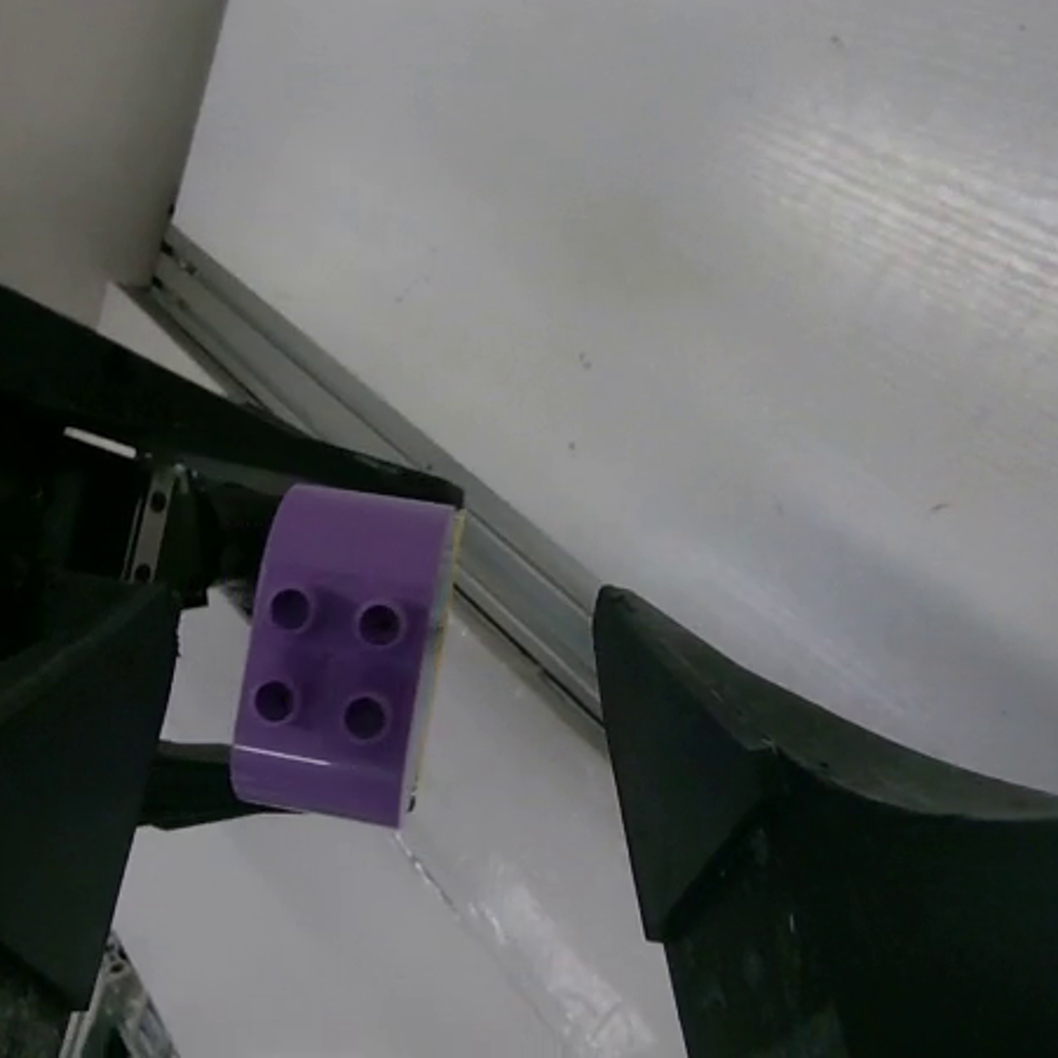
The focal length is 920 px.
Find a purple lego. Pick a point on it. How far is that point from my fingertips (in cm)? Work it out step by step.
Where the fingertips would meet: pixel (381, 606), depth ≈ 14.9 cm
Purple lego: pixel (357, 566), depth ≈ 15.4 cm
Ahead = object depth − fingertip depth = 15.4 − 14.9 = 0.5 cm
Right of the fingertips ≈ -0.4 cm
Down from the fingertips ≈ -0.6 cm
Distance = √(ahead² + right² + down²) = √(0.5² + (-0.4)² + (-0.6)²) = 0.9 cm
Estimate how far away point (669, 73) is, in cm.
39.3
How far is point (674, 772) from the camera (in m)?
0.101
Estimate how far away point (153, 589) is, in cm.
13.9
